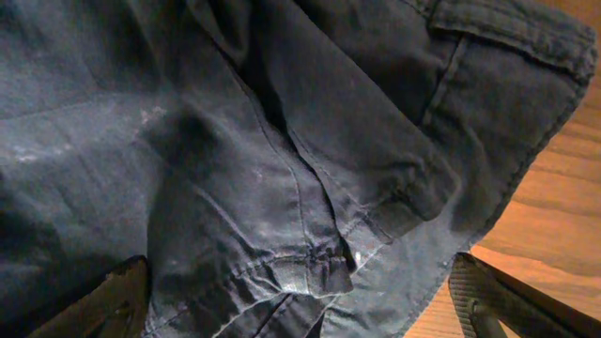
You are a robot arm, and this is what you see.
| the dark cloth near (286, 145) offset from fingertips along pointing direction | 0.023 metres |
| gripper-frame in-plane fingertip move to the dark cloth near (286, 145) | 0.003 metres to the left, 0.036 metres up |
